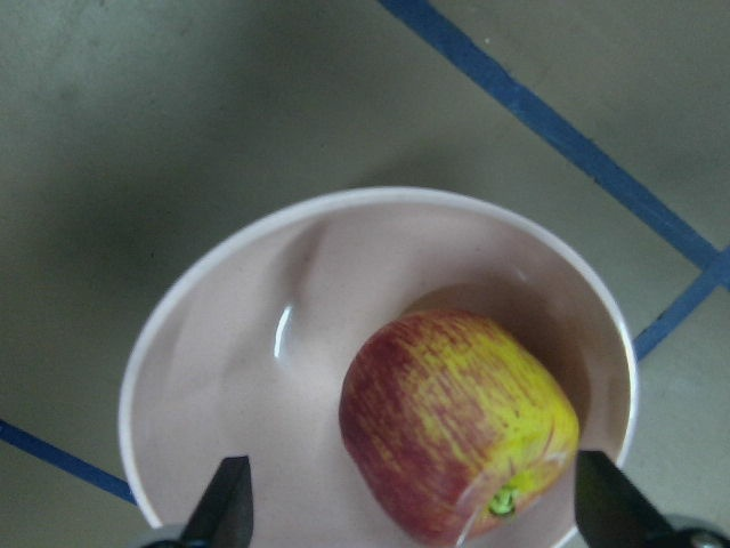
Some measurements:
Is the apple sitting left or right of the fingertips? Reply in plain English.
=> Right for the apple.
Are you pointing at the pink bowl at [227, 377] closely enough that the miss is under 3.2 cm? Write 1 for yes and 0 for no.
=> 0
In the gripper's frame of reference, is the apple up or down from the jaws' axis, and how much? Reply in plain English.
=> Estimate: 1.5 cm up.
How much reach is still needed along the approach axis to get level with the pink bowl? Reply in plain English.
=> About 4.0 cm along the axis.
